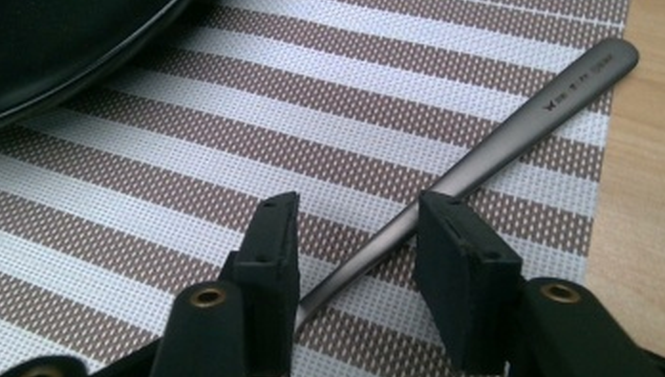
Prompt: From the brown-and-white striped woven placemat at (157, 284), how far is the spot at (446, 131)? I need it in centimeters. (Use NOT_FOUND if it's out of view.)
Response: ~9.5 cm

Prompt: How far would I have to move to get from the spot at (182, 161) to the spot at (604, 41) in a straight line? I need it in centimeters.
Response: ~13.5 cm

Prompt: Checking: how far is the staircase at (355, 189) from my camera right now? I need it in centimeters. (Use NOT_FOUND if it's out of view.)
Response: NOT_FOUND

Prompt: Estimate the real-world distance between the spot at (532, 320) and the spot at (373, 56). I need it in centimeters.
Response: ~10.2 cm

